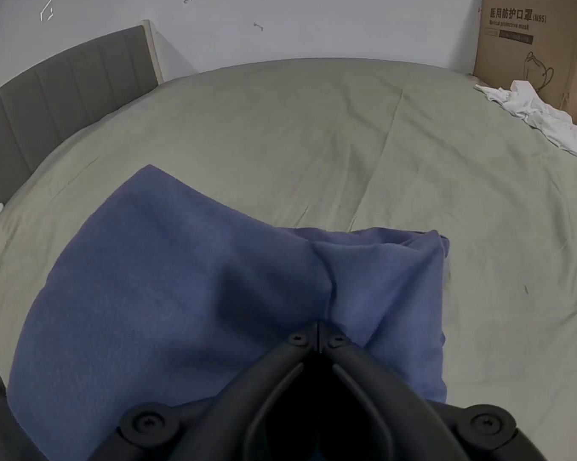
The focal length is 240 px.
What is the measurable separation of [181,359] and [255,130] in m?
0.272

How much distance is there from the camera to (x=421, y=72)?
56.2 centimetres

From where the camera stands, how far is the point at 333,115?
30.6 centimetres

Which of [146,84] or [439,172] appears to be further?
[146,84]

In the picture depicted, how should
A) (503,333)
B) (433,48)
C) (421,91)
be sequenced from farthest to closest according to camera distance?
(433,48) → (421,91) → (503,333)

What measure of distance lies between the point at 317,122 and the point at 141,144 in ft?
0.954

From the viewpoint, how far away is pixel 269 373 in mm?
70

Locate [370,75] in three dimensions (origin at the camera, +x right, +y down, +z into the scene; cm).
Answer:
(19.8, -39.6, 50.6)

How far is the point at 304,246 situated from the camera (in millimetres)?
128

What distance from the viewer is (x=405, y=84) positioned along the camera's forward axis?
1.405ft

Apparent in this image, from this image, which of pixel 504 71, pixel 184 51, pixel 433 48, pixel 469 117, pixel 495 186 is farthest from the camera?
pixel 184 51

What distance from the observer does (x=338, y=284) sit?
0.114 metres

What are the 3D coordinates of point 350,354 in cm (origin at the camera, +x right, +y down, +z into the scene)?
(2.1, 4.4, 7.7)

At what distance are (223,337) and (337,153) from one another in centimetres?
19.4

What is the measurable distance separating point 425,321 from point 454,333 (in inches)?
0.94

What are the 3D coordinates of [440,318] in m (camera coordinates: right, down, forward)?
(0.076, 0.046, 0.101)

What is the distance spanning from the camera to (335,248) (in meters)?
0.121

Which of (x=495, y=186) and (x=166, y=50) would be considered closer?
(x=495, y=186)

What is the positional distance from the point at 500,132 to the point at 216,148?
413 mm

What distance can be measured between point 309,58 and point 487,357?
3.408 ft

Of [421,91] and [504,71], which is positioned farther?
[504,71]

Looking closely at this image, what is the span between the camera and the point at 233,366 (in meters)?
0.108

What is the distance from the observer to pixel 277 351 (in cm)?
8.2
